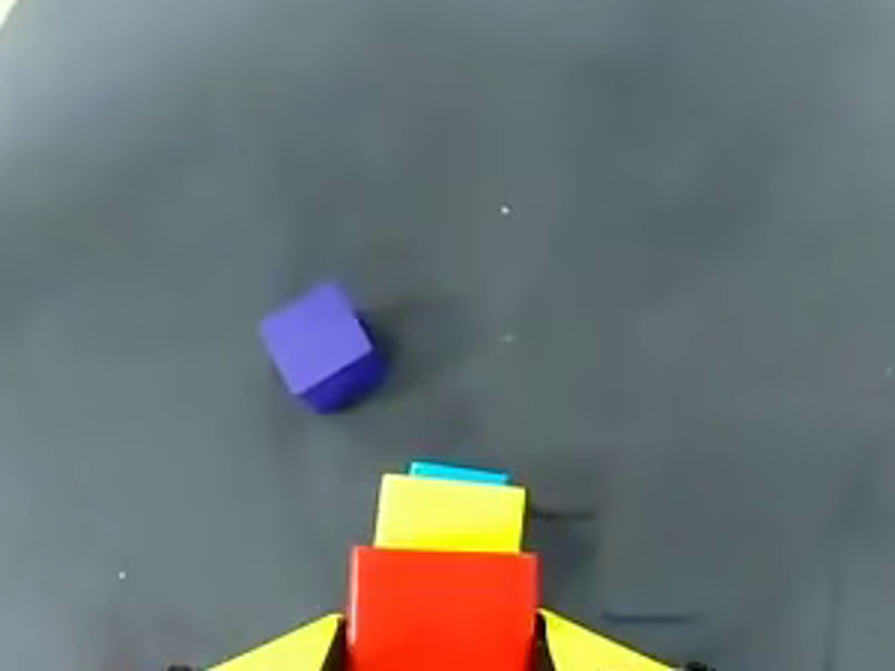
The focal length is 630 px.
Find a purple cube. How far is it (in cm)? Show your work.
Location: (317, 341)
Edge pixels: (280, 375), (363, 328)
Size in pixels = sqrt((363 - 280)**2 + (375 - 328)**2) = 95 px
Actual size ~ 3.1 cm
Depth = focal length * actual size / size in pixels = 630 * 3.1 / 95 = 20.6 cm
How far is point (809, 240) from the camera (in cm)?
23.5
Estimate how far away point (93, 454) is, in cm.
22.5
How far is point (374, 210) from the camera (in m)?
0.245
